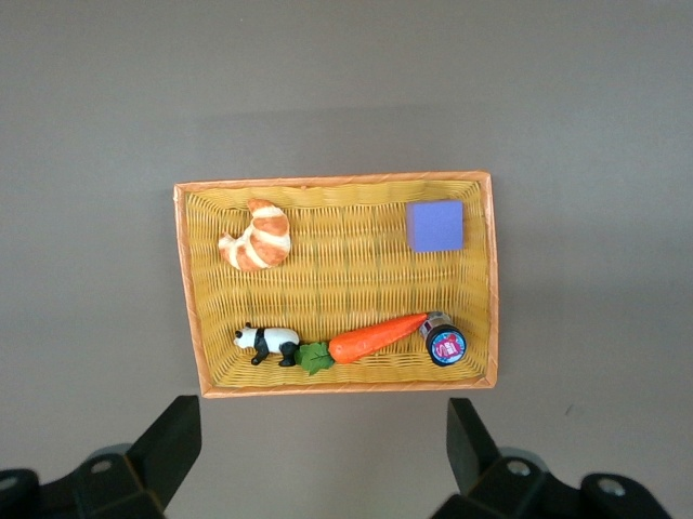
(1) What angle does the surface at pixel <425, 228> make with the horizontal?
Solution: 2°
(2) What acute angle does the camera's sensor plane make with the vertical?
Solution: 82°
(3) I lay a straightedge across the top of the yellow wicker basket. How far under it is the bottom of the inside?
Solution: 6.5 cm
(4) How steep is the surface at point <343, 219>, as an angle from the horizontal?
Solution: 0°
